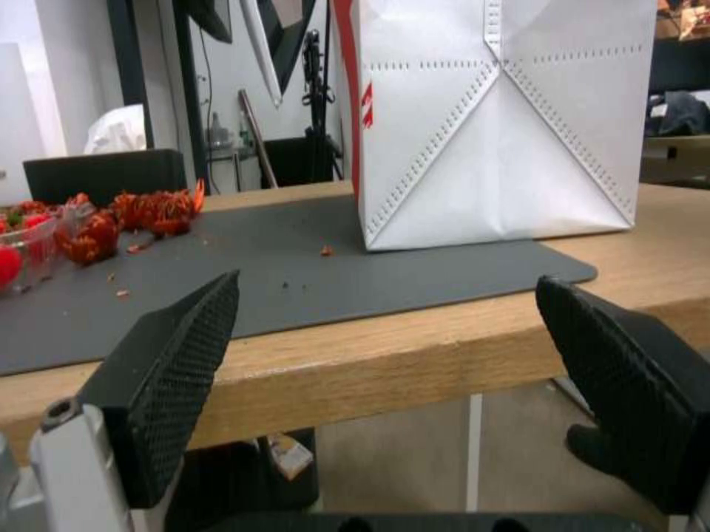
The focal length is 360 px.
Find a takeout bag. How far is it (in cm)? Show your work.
Location: (495, 110)
Opposite edges: (358, 125), (643, 125)
Size in the image = 643 − 358 = 285 px
Real size ≈ 19.8 cm
Depth = focal length × real size / size in the image = 360 × 19.8 / 285 = 25.0 cm
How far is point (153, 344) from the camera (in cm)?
8.2
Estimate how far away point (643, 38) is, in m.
0.235
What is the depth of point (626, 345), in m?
0.082
